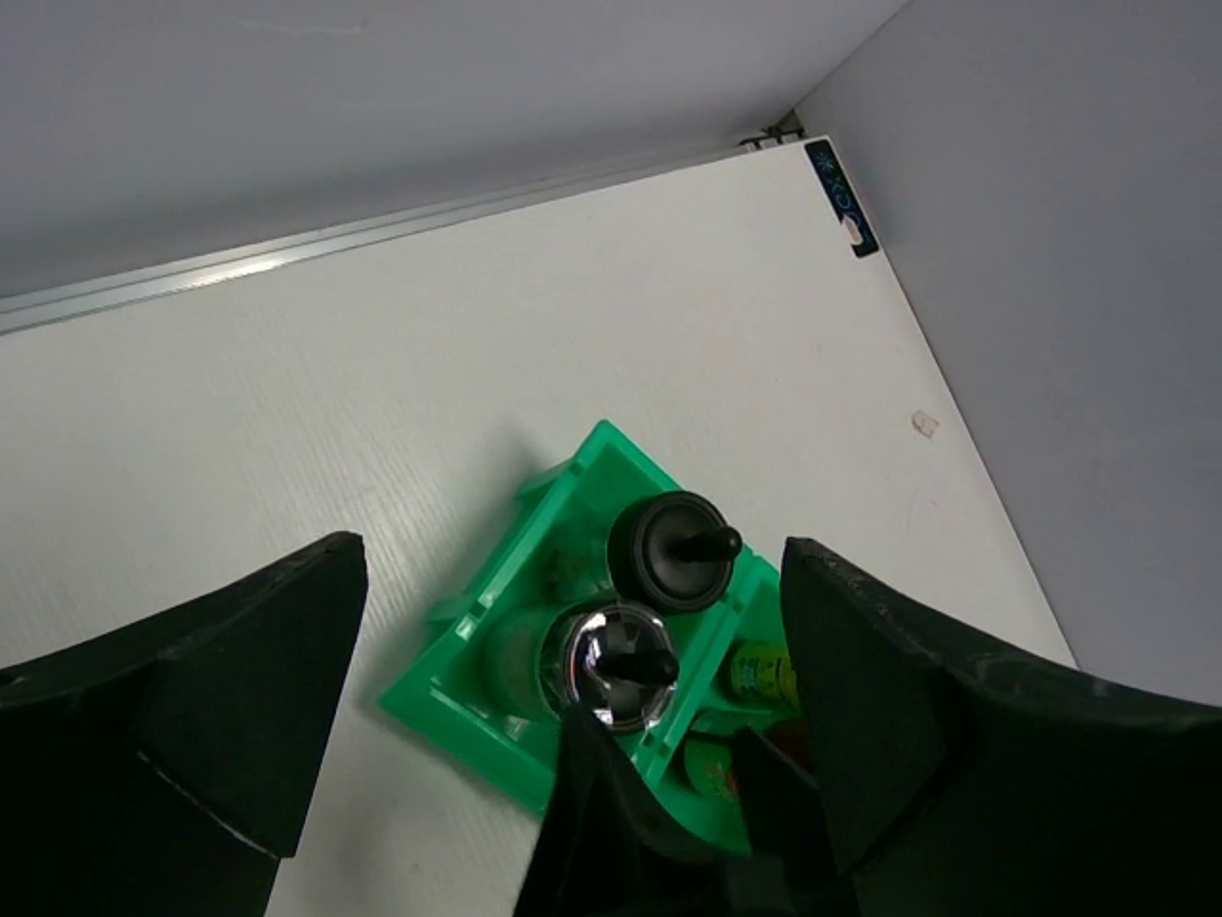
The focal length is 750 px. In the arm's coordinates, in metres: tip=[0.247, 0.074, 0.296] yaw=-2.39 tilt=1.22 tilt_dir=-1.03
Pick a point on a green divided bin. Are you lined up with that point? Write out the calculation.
Green divided bin: pixel (440, 696)
Where the gripper would land if lowered vertically: (311, 627)
Error right in the image ≈ 0.056 m
Error up in the image ≈ -0.033 m
Image right, in the arm's axes = (cos(yaw), sin(yaw)) = (cos(-2.39), sin(-2.39)) = (-0.731, -0.683)
Image up, in the arm's axes = (-sin(yaw), cos(yaw)) = (0.683, -0.731)
Move = error right · image right + error up · image up = 0.056 · (-0.731, -0.683) + (-0.033) · (0.683, -0.731) = (-0.063, -0.014) m
Goal = tip + move = (0.247, 0.074) + (-0.063, -0.014) = (0.184, 0.060) m
Distance to move = √((-0.063)² + (-0.014)²) = 0.065 m
Lined up (within 0.02 m)? 0.065 ≥ 0.02, so no
